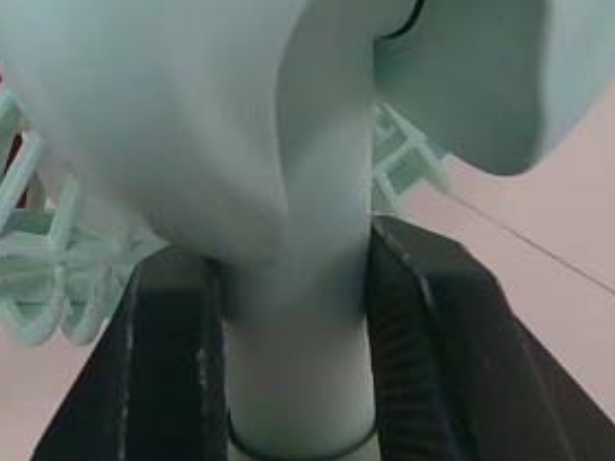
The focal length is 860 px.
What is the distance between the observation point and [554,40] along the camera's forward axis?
0.067 metres

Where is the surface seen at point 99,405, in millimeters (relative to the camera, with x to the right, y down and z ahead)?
(-16, 13, 65)

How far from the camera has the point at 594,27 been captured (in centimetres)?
6.8

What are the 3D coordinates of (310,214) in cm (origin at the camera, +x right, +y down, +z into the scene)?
(0.0, -0.2, 8.1)

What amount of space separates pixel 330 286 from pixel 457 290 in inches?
0.69

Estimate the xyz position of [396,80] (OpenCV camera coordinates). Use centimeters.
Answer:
(0.8, -1.4, 8.0)

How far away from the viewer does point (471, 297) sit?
0.074 meters

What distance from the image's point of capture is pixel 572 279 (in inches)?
10.21

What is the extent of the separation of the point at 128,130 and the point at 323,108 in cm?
2.1

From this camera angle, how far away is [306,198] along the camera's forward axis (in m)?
0.079

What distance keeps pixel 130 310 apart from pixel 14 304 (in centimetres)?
2.8

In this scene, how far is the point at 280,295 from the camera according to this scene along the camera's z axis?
0.087 m

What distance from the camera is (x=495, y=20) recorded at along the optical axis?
68 mm

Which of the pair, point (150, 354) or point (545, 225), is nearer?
point (150, 354)

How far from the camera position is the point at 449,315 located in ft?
0.235

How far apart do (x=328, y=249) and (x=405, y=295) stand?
1.1cm

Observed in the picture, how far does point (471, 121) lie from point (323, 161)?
0.52 inches

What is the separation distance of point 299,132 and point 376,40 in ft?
0.040

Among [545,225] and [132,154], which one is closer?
[132,154]

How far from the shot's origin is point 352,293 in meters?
0.091
